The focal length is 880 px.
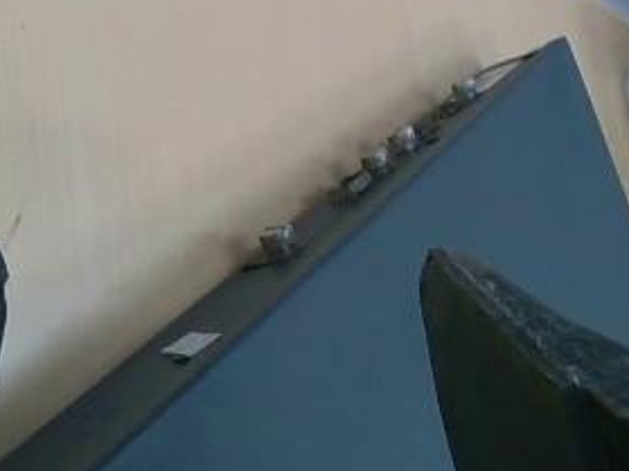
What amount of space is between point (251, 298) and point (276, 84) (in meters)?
0.105

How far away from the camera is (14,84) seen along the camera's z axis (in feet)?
0.707

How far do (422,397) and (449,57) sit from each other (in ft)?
0.714

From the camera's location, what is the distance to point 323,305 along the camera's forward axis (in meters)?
0.227

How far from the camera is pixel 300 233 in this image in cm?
27.5

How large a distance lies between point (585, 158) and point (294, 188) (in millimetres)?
171

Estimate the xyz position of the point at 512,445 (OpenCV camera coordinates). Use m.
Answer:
(0.023, 0.024, 0.105)

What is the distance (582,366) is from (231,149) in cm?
19.7

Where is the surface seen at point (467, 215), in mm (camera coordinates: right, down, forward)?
(51, -7, 304)

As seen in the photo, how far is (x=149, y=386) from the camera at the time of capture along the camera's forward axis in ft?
0.633

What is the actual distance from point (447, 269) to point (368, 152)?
0.700 ft

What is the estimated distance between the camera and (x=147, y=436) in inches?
6.79

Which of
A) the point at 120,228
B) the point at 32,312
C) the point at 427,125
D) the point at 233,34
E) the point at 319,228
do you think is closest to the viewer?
the point at 32,312

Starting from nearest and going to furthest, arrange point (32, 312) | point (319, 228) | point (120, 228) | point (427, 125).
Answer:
point (32, 312) → point (120, 228) → point (319, 228) → point (427, 125)

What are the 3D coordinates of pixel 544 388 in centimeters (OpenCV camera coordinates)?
(2.3, 1.5, 9.3)

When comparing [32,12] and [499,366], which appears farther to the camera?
[32,12]

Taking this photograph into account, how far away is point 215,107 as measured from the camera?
0.277 metres

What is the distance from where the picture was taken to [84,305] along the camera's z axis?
0.220 m

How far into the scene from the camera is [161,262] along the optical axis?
0.245 metres

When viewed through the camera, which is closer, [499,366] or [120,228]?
[499,366]

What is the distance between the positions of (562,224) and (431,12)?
0.122m

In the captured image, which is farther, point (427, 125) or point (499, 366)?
point (427, 125)

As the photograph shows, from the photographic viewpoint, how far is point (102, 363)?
0.222 m
